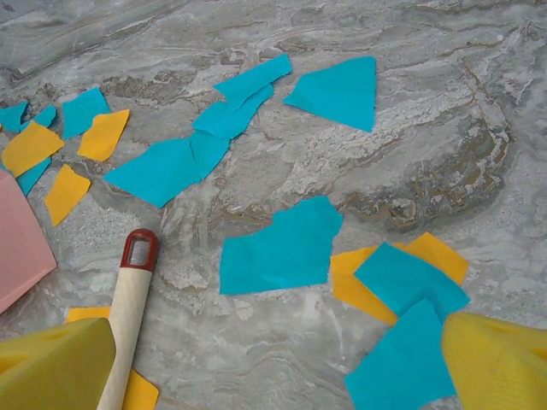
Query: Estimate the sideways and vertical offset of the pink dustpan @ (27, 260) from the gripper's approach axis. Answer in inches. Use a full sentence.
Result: To center the pink dustpan @ (27, 260) on the tool axis, the gripper moves 8.7 inches to the left and 3.9 inches down.
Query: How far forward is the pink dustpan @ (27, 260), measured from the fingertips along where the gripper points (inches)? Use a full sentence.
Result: The gripper's remaining advance to be level with the pink dustpan @ (27, 260) is 7.0 inches.
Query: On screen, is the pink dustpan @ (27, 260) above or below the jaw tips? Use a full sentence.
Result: The pink dustpan @ (27, 260) appears above the jaw tips in the picture.
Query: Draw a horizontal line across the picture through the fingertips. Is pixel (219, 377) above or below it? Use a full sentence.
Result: Pixel (219, 377) appears below the fingertips in the picture.
